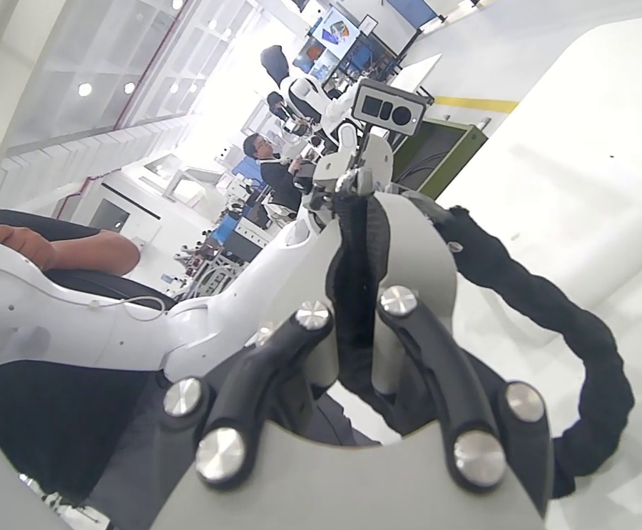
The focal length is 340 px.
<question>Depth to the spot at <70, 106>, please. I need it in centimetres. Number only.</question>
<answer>507</answer>
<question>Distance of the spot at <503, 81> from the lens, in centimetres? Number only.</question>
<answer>229</answer>
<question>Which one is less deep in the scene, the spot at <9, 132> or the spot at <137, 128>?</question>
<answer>spot at <9, 132></answer>
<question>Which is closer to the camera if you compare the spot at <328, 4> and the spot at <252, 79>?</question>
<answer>spot at <328, 4></answer>
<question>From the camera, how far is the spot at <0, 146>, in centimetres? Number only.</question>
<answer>404</answer>
